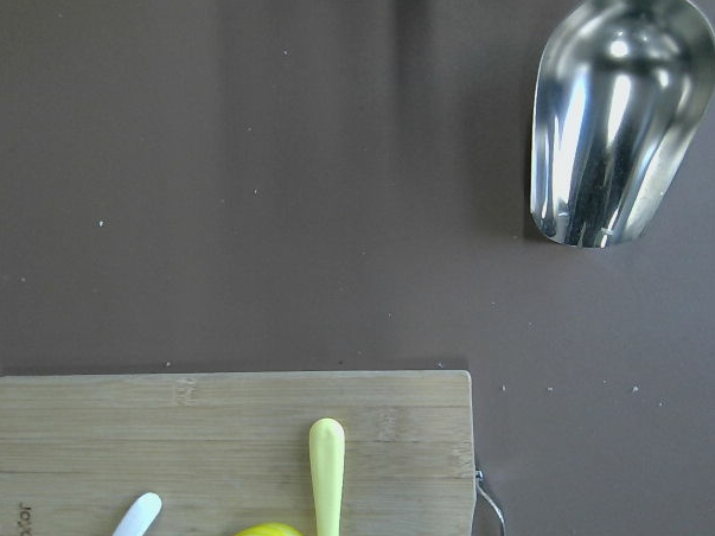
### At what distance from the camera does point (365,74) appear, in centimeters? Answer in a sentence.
Point (365,74) is at a depth of 36.8cm.

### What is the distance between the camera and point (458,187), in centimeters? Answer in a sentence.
In camera coordinates, point (458,187) has a depth of 35.9cm.

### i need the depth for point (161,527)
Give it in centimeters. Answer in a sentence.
The camera is separated from point (161,527) by 36.2cm.

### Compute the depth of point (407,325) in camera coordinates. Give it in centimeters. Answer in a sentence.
Point (407,325) lies at roughly 36.1cm from the camera.

